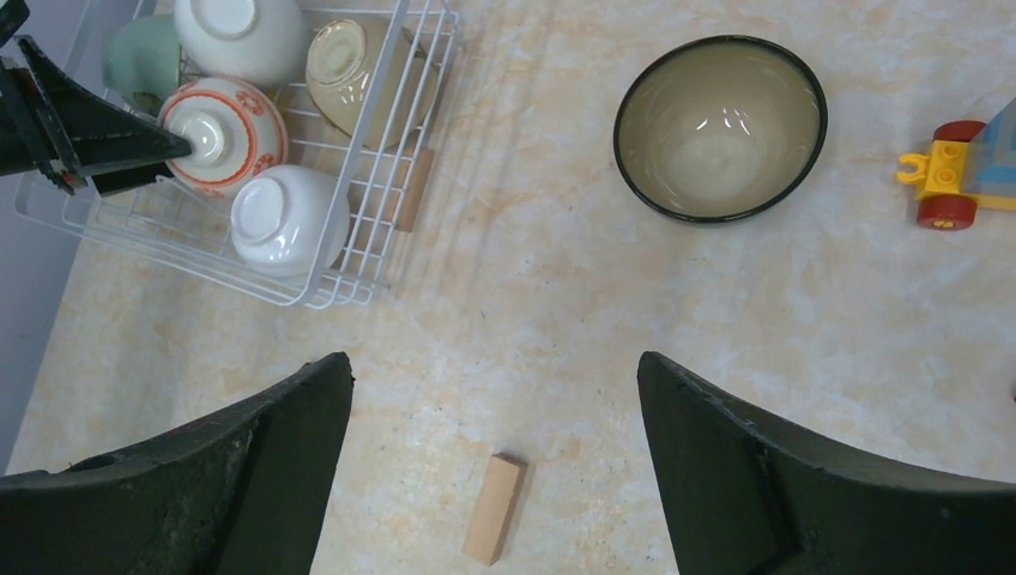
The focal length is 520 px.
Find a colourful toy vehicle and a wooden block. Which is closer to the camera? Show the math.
Colourful toy vehicle: at (961, 176), depth ≈ 29.9 cm
Wooden block: at (506, 472), depth ≈ 38.2 cm
Comparison: 29.9 < 38.2
Closer to the camera: colourful toy vehicle
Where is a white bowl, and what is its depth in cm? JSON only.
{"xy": [284, 203], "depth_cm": 42.9}
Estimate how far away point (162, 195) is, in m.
0.611
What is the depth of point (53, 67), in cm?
37.7
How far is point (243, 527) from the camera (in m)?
0.085
